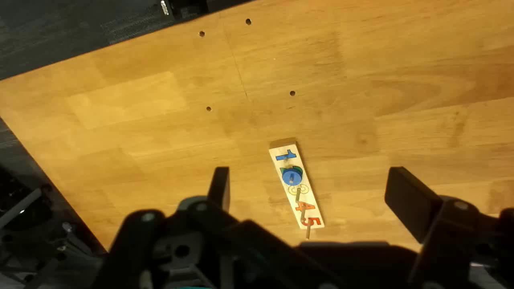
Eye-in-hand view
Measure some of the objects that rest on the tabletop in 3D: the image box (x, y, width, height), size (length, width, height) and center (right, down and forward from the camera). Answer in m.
wooden number peg board: [269, 142, 55, 88], [0.207, 0.052, 0.024], [0.081, 0.091, 0.581] m

